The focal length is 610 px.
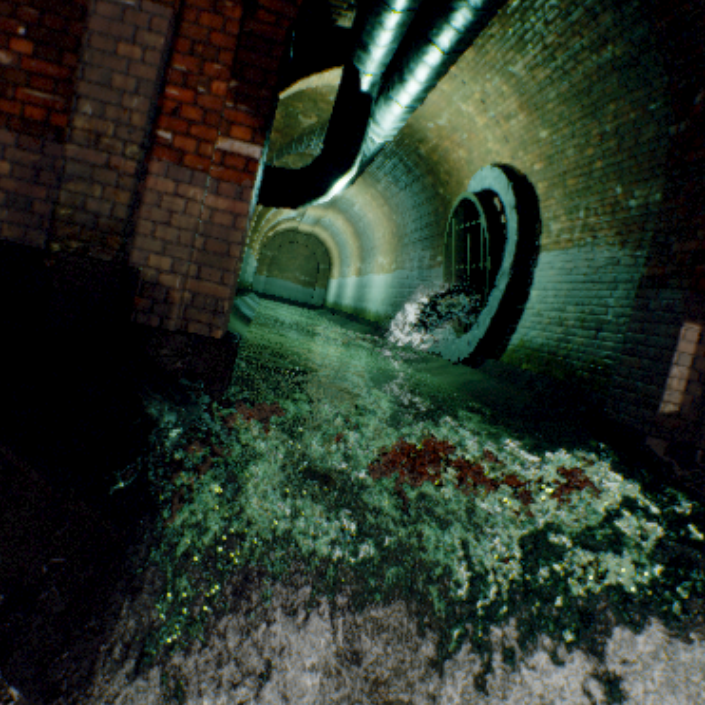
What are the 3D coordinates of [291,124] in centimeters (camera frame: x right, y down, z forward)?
(-130, -482, 1277)

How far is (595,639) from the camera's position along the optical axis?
2726 mm

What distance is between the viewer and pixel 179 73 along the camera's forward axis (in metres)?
3.67

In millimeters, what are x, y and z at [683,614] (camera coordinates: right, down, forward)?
(1529, 1213, 2867)

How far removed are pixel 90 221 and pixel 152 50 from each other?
1.07m

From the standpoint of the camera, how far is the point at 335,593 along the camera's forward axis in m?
1.86

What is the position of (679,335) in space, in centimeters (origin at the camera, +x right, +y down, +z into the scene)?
(238, -13, 449)

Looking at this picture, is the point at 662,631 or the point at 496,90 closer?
the point at 662,631

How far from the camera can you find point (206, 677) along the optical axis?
5.83ft

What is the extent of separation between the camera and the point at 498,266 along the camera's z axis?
369 inches

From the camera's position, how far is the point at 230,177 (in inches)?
155

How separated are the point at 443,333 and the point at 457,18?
6277mm

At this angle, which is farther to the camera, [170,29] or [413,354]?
[413,354]

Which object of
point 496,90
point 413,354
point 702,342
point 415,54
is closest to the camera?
point 702,342

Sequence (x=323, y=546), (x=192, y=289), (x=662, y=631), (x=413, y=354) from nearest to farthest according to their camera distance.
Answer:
(x=323, y=546) → (x=662, y=631) → (x=192, y=289) → (x=413, y=354)

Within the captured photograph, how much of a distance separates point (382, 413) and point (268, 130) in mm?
3180

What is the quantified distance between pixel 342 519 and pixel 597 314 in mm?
5310

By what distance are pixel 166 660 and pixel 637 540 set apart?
2.61 meters

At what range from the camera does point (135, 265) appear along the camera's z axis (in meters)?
3.76

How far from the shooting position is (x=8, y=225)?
3.72 meters

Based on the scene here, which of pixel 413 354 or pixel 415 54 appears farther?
pixel 413 354

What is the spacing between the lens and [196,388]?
3.88 m

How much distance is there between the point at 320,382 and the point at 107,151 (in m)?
4.33
